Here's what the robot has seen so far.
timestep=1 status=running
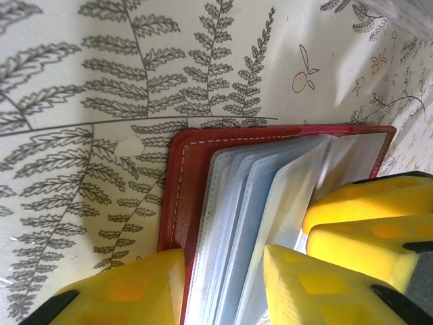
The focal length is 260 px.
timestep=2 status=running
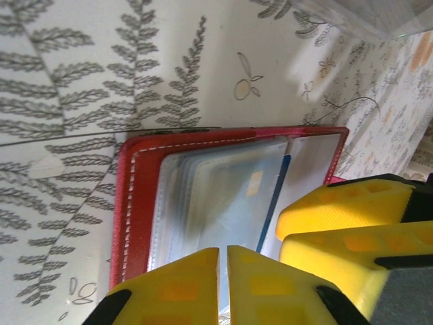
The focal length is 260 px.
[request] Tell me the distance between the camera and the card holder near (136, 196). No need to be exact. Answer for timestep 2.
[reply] 8 centimetres
